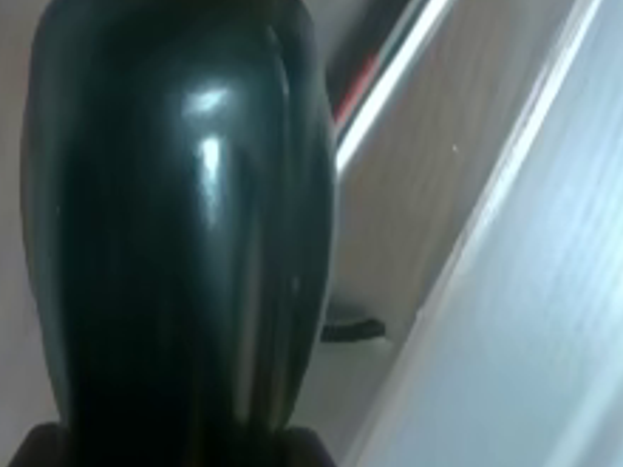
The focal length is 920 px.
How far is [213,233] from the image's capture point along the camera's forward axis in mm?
73

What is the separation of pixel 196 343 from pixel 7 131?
0.553ft

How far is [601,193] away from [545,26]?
0.04 m

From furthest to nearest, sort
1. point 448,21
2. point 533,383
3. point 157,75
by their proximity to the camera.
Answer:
1. point 533,383
2. point 448,21
3. point 157,75

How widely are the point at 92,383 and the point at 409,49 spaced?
155mm

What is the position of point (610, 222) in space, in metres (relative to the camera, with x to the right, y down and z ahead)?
(0.072, -0.003, 0.236)

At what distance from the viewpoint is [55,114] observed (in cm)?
7.5

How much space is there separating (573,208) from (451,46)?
5.0cm

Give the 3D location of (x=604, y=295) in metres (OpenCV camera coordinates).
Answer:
(0.071, 0.015, 0.242)

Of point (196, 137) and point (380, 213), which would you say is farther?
point (380, 213)

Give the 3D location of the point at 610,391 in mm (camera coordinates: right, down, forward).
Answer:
(74, 39, 250)

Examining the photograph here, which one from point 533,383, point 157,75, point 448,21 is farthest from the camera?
point 533,383

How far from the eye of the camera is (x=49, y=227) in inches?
3.06

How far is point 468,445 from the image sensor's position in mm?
254

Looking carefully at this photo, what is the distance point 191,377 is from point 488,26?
165 mm

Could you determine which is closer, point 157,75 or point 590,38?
point 157,75

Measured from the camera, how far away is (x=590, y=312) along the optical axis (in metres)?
0.24

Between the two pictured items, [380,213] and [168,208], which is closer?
[168,208]

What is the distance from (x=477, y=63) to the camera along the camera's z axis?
224mm

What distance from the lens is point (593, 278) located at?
0.24 meters

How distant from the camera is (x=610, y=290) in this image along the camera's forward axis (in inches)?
9.50

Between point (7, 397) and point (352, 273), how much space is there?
0.10 metres

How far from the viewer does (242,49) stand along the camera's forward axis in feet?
0.23
